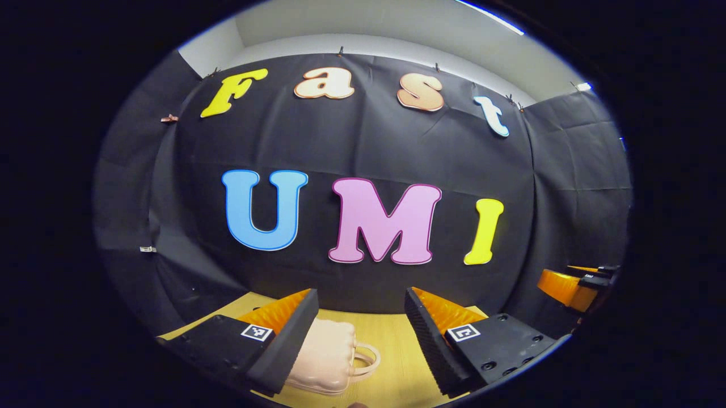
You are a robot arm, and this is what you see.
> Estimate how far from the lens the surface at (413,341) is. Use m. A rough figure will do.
Maybe 0.47 metres.
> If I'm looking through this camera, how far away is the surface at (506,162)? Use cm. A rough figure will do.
58 centimetres.
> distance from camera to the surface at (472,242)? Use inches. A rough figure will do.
The camera is 23 inches from the surface at (472,242).
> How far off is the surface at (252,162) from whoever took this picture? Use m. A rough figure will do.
Approximately 0.56 metres.
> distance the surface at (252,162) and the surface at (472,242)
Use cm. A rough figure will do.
approx 89 centimetres
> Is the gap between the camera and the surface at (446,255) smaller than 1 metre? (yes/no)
yes
